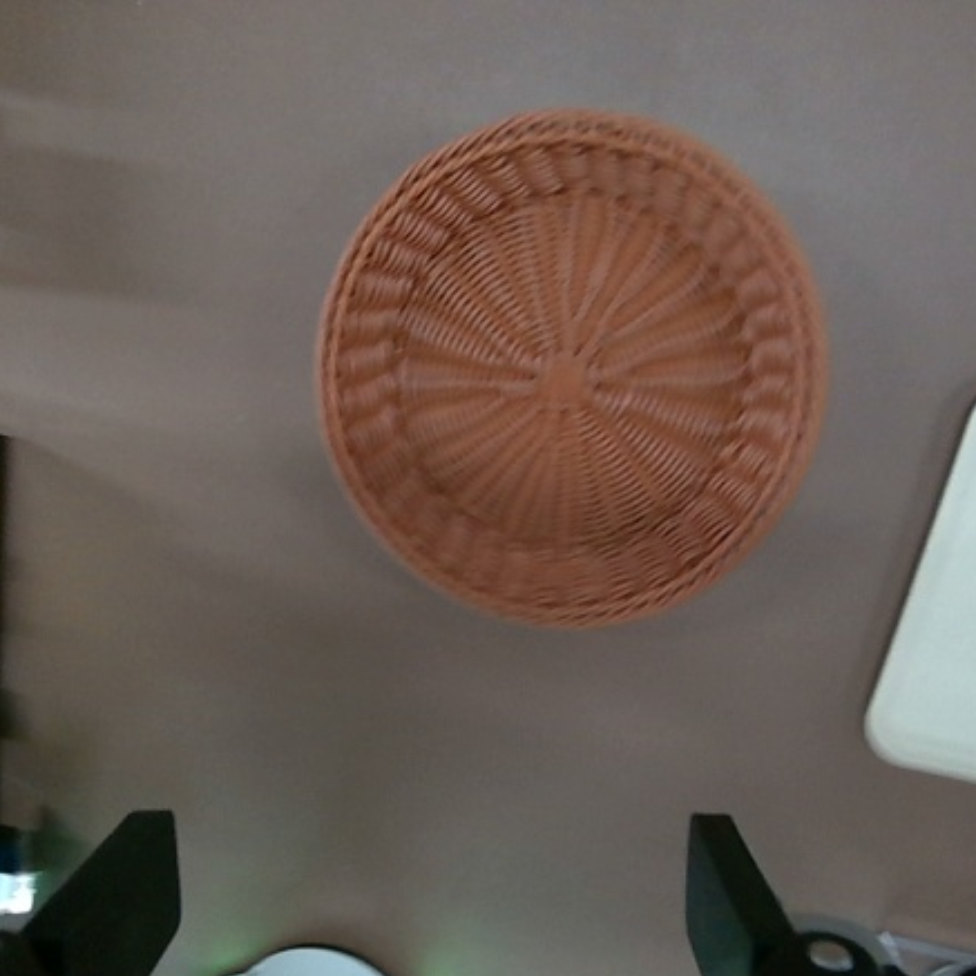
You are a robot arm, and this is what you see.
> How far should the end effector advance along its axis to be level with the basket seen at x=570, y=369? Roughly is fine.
40 cm
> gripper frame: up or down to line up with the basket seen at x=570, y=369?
up
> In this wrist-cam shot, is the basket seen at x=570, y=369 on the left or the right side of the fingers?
right
